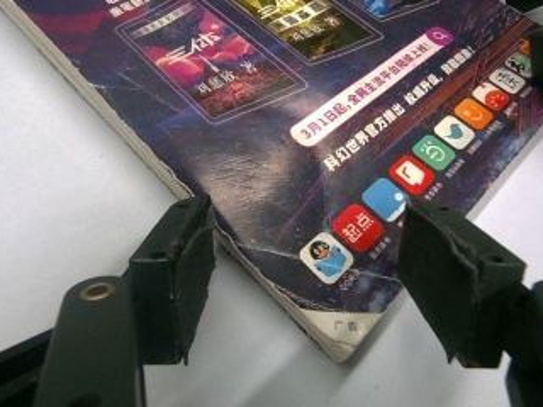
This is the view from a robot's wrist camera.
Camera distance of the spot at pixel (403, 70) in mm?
Approximately 149 mm
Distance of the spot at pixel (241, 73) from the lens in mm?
Approximately 136 mm
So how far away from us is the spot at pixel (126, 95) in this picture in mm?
Approximately 122 mm
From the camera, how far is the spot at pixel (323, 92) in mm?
Approximately 137 mm
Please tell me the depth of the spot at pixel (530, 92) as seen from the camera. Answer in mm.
Approximately 153 mm
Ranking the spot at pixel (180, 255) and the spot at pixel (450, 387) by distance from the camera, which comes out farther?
The spot at pixel (450, 387)
